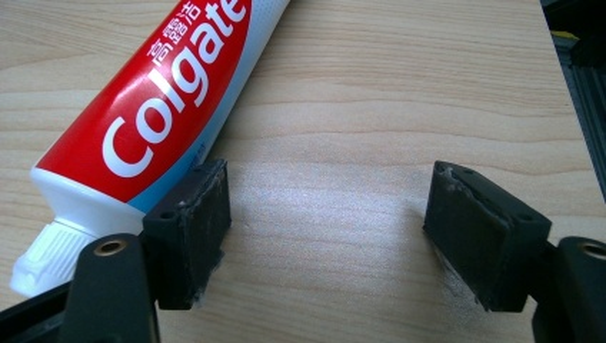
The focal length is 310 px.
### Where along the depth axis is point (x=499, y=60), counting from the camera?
About 14.5 cm

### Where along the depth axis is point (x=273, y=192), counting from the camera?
About 11.3 cm

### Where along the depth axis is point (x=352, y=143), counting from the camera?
About 12.3 cm

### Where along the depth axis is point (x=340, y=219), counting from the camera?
About 10.8 cm

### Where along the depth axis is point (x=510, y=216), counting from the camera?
About 6.2 cm

